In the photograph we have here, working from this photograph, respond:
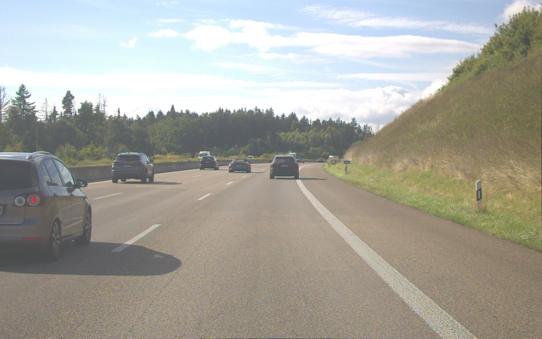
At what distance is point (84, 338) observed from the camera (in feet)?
26.6

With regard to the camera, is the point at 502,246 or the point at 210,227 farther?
the point at 210,227

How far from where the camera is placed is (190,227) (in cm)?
2022

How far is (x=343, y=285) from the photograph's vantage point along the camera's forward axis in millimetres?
11565

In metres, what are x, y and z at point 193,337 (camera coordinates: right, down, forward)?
(-0.64, 1.44, 8.18)

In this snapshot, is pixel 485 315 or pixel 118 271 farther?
pixel 118 271

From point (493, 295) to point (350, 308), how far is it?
1946 millimetres

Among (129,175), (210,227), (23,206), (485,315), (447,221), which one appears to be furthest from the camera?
(129,175)

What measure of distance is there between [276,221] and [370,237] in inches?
167

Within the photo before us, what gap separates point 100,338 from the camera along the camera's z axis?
26.5 ft

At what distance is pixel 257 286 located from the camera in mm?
11415

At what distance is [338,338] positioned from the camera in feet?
26.9

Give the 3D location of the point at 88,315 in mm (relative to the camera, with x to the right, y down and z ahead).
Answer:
(-1738, 1431, 9293)

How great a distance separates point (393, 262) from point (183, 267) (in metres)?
3.09

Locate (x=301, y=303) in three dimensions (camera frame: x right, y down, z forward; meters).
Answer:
(0.33, 1.43, 10.11)

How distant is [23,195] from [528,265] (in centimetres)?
710

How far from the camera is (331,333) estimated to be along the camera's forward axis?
27.5 feet

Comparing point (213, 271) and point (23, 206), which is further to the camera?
point (213, 271)

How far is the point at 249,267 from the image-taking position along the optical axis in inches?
525

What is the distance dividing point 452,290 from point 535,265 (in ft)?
10.4

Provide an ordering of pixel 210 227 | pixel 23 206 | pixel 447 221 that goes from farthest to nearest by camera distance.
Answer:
pixel 447 221, pixel 210 227, pixel 23 206

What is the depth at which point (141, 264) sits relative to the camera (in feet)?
44.6

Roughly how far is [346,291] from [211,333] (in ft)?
9.88
